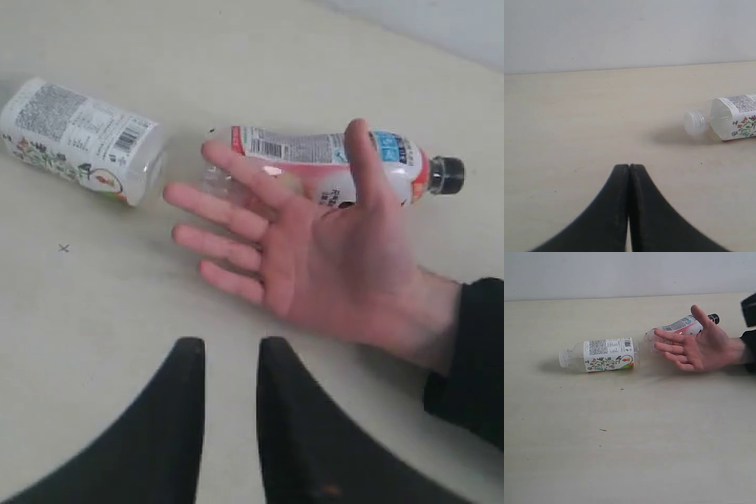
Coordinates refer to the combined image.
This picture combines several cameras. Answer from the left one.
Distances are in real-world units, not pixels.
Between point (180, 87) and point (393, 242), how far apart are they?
280 mm

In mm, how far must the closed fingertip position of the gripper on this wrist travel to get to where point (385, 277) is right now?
219

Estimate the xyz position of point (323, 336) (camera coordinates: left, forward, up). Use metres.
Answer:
(-0.054, 0.399, -0.064)

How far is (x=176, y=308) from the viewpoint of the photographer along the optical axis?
0.396m

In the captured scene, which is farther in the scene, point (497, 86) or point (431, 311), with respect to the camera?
point (497, 86)

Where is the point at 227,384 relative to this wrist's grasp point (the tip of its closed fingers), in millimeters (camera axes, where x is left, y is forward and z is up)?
(12, 255, -68)

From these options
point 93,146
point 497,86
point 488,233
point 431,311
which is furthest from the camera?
point 497,86

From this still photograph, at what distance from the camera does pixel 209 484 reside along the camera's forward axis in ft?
1.144

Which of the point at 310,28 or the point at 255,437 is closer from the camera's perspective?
the point at 255,437

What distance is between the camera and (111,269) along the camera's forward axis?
0.404m

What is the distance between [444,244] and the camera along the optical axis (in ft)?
1.458

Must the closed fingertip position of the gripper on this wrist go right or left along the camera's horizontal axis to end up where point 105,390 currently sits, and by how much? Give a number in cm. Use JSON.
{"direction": "left", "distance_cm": 9.7}

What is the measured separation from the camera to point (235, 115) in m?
0.484

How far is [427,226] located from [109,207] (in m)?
0.270

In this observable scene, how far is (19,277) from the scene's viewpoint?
1.291ft

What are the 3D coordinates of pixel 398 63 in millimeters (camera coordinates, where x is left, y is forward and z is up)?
(-150, 533, 193)

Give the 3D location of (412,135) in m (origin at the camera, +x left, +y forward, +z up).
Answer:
(-0.151, 0.493, 0.109)

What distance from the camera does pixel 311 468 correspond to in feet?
0.230

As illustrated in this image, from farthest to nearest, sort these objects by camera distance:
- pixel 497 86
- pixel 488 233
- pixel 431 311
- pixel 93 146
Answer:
pixel 497 86, pixel 488 233, pixel 93 146, pixel 431 311

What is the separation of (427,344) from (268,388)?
26.0cm

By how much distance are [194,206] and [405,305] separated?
14.9cm

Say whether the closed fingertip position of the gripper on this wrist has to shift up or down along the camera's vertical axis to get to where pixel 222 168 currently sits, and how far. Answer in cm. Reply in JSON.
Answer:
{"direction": "up", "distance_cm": 8.6}

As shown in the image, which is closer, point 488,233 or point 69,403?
point 69,403

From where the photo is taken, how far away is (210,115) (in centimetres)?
48.0

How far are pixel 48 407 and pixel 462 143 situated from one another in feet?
1.376

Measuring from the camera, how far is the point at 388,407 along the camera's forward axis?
382 millimetres

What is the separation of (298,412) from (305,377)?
0.013 metres
